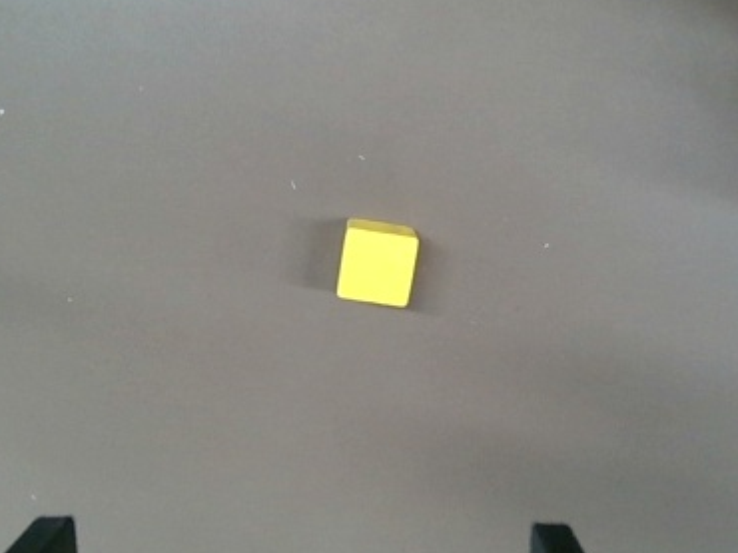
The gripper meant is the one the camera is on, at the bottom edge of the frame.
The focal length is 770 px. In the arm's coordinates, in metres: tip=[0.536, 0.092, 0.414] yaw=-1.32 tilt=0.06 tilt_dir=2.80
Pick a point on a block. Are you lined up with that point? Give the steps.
Block: pixel (377, 264)
Going straight down, the gripper lands at: (359, 260)
Error right in the picture ~ 0.013 m
Error up in the picture ~ -0.003 m
Picture right, in the arm's axes = (cos(yaw), sin(yaw)) = (cos(-1.32), sin(-1.32)) = (0.248, -0.969)
Picture up, in the arm's axes = (-sin(yaw), cos(yaw)) = (0.969, 0.248)
Move = error right * picture right + error up * picture up = 0.013 * (0.248, -0.969) + (-0.003) * (0.969, 0.248) = (0.000, -0.013) m
Target = tip + move = (0.536, 0.092) + (0.000, -0.013) = (0.536, 0.079) m
Length of the move = sqrt(0.000**2 + (-0.013)**2) = 0.013 m
Lined up (within 0.02 m)? 0.013 < 0.02, so yes
